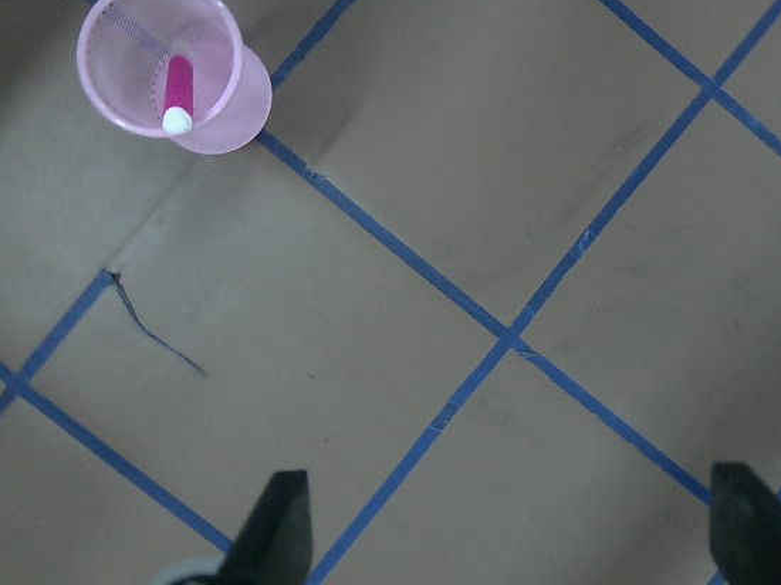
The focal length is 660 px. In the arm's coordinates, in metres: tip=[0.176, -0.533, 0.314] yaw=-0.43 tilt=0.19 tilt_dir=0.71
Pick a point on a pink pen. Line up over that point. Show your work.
Pink pen: at (178, 94)
Where the gripper would land: (440, 352)
Gap right in the image ≈ -0.151 m
Gap up in the image ≈ 0.159 m
Image right, in the arm's axes = (cos(yaw), sin(yaw)) = (cos(-0.43), sin(-0.43)) = (0.909, -0.417)
Image up, in the arm's axes = (-sin(yaw), cos(yaw)) = (0.417, 0.909)
Move = gap right · image right + gap up · image up = -0.151 · (0.909, -0.417) + 0.159 · (0.417, 0.909) = (-0.071, 0.207) m
New position = tip + move = (0.176, -0.533) + (-0.071, 0.207) = (0.105, -0.326) m
Distance to move = √((-0.071)² + 0.207²) = 0.219 m
Lined up already (within 0.02 m)? 0.219 ≥ 0.02, so no
